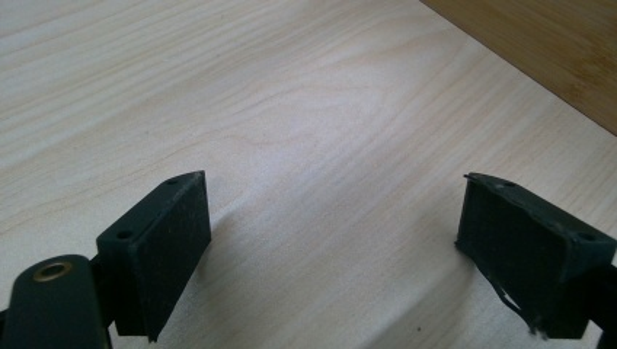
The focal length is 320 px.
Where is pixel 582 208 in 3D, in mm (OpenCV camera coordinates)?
(99, 12, 112)

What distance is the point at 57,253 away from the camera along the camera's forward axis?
100 millimetres

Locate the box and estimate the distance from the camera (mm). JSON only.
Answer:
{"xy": [553, 50], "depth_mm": 129}

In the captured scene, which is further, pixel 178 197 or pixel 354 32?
pixel 354 32

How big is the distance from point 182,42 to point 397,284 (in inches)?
5.46

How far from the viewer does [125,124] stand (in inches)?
4.83

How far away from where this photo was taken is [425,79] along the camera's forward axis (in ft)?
0.454

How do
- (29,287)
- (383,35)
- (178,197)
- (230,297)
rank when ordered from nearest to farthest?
(29,287), (178,197), (230,297), (383,35)

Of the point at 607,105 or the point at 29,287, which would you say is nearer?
the point at 29,287

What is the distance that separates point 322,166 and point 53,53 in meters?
0.135

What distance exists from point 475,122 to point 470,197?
5.2 centimetres

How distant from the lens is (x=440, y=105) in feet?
0.432

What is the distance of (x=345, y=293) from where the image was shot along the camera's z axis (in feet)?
0.315

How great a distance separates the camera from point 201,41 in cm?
14.8

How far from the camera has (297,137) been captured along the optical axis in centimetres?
12.3

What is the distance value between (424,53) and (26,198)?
0.169 metres

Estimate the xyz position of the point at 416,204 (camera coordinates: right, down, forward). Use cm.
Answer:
(3.9, 1.1, 11.0)

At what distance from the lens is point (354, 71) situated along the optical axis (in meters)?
0.140
